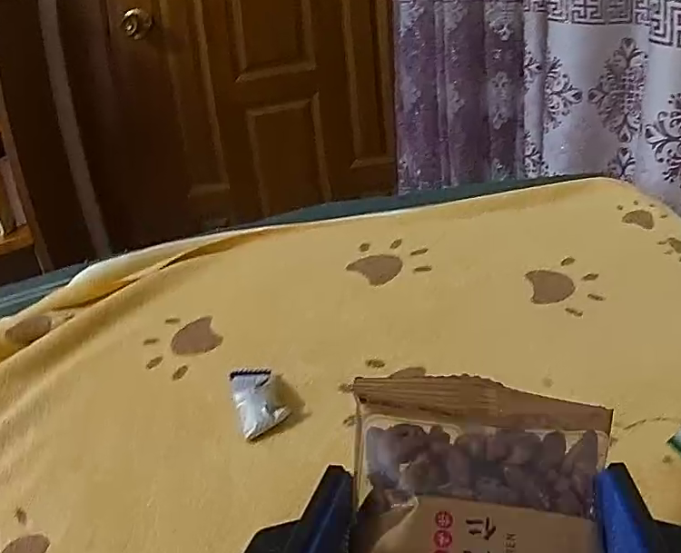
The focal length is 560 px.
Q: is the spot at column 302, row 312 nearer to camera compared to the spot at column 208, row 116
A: yep
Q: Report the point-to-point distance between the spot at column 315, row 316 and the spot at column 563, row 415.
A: approx. 28.2 centimeters
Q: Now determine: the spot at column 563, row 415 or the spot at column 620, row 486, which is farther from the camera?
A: the spot at column 563, row 415
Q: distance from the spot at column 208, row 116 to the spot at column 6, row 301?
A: approx. 88.9 centimeters
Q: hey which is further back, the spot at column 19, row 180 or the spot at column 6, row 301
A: the spot at column 19, row 180
